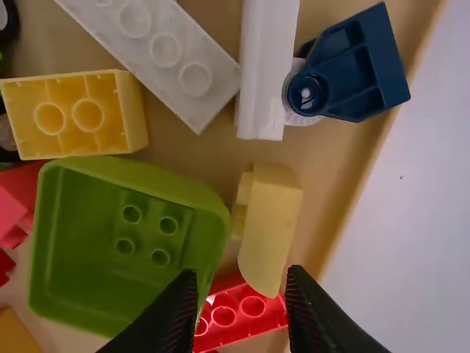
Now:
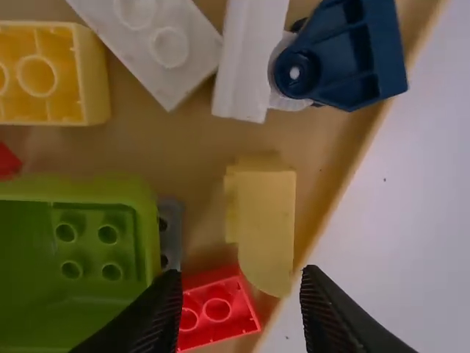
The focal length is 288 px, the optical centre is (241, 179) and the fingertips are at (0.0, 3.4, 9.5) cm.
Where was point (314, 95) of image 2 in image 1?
[324, 111]
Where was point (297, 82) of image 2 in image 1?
[309, 101]
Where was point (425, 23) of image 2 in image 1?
[422, 37]
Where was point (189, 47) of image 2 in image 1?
[211, 77]
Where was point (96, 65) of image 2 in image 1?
[135, 102]
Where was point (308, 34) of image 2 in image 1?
[315, 59]
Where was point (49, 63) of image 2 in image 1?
[97, 104]
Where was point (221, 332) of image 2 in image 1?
[258, 327]
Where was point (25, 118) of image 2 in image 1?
[80, 151]
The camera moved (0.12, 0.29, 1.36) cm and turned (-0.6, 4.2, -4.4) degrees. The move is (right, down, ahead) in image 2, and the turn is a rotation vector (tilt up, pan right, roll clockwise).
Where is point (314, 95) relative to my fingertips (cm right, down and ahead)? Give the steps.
Match in image 1: (324, 111)
Lens distortion: small
Without the rotation = (324, 111) rotated by (0.6, -4.2, 4.4) degrees = (307, 115)
Parallax in y = 115 - 95 = 20 px
Pixels from centre = 115 - 179 = -64 px
Depth = (focal length * move down - pixels from centre * move ahead) / parallax = (288 * 0.29 - (-64) * 1.36) / 20 = (83.52 - (-87.04)) / 20 = 170.56 / 20 = 8.5 cm
Right of the camera = (x - centre x) * depth / focal length = (314 - 241) * 8.5 / 288 = 2.2 cm
Down from the camera = (y - centre y) * depth / focal length = (95 - 179) * 8.5 / 288 = -2.5 cm
From the fingertips = (right, down, depth) - fingertips = (2.2, -2.5, 8.5) - (0.0, 3.4, 9.5) = (2.2, -5.9, -1.0) cm
Between the fingers? no
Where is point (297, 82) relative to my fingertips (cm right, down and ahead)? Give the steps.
Match in image 1: (309, 101)
Lens distortion: small
Without the rotation = (309, 101) rotated by (0.6, -4.2, 4.4) degrees = (293, 104)
Parallax in y = 104 - 82 = 22 px
Pixels from centre = 104 - 179 = -75 px
Depth = (focal length * move down - pixels from centre * move ahead) / parallax = (288 * 0.29 - (-75) * 1.36) / 22 = (83.52 - (-102)) / 22 = 185.52 / 22 = 8.4 cm
Right of the camera = (x - centre x) * depth / focal length = (297 - 241) * 8.4 / 288 = 1.6 cm
Down from the camera = (y - centre y) * depth / focal length = (82 - 179) * 8.4 / 288 = -2.8 cm
From the fingertips = (right, down, depth) - fingertips = (1.6, -2.8, 8.4) - (0.0, 3.4, 9.5) = (1.6, -6.2, -1.1) cm
Between the fingers? no
